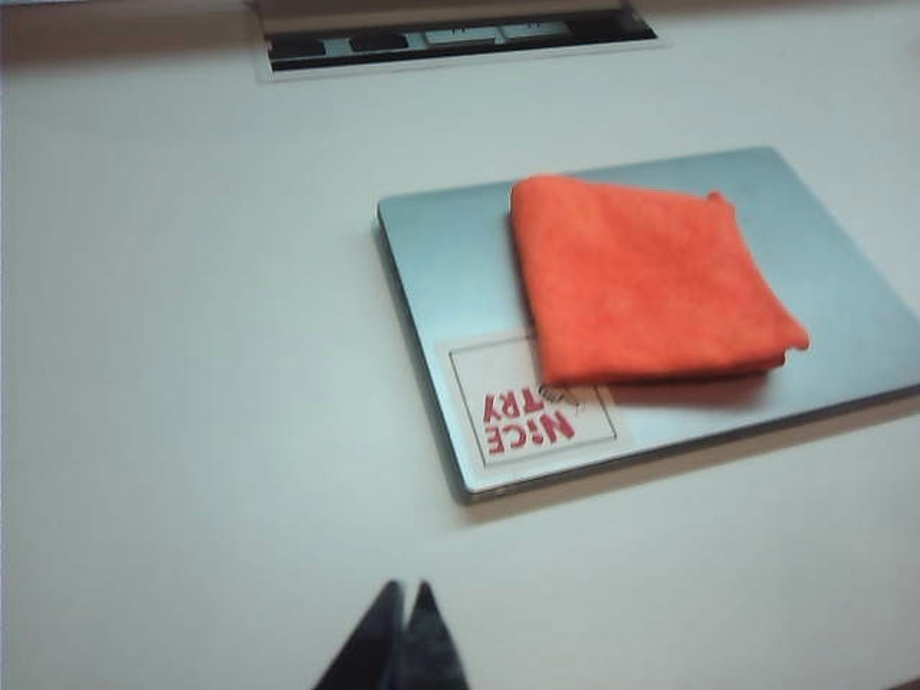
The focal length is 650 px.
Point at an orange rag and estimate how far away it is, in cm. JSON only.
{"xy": [646, 279], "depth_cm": 40.7}
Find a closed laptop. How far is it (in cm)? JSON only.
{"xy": [847, 309], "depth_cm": 43.0}
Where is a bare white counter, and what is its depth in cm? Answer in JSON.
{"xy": [187, 360], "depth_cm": 38.7}
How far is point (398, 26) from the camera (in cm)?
63.1
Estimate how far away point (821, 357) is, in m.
0.40
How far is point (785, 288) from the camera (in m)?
0.44
